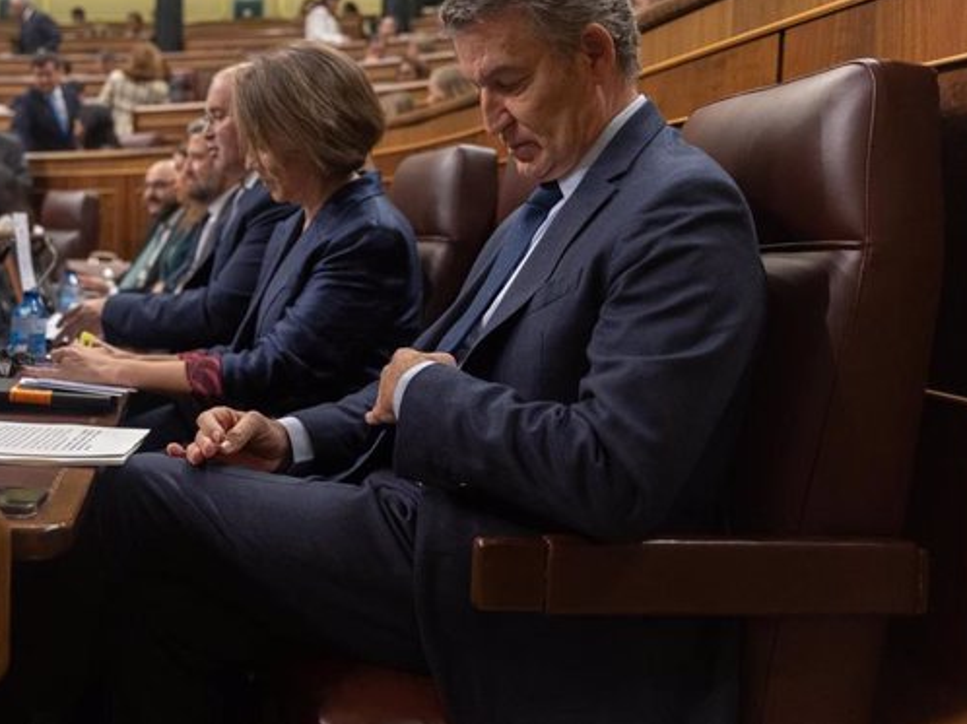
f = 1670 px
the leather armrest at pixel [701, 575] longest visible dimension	0.4 meters
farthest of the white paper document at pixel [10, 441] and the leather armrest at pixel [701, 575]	the white paper document
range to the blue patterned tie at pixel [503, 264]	1.8 meters
